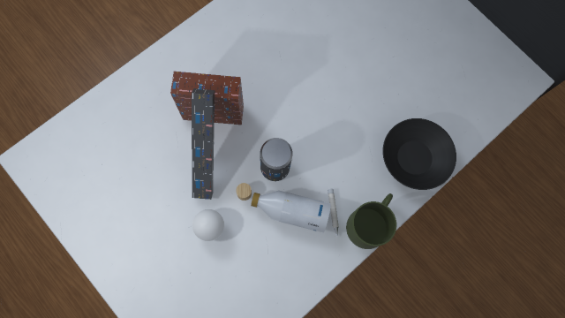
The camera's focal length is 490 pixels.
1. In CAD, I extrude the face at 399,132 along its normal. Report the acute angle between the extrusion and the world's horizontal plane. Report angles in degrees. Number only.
48
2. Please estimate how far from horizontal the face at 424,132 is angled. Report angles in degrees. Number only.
40
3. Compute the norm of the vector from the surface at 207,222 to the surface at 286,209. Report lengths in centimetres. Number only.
16.3
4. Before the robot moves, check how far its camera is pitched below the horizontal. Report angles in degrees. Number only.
75
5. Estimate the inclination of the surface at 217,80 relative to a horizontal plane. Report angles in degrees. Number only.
0
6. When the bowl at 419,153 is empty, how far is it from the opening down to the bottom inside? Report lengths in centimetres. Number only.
3.5
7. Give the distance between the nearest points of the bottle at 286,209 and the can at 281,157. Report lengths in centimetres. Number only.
2.7
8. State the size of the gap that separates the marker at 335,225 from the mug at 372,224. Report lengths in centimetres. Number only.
1.7
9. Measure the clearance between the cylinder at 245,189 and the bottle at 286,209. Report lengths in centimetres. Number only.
0.7
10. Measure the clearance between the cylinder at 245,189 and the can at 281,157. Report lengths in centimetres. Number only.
4.1
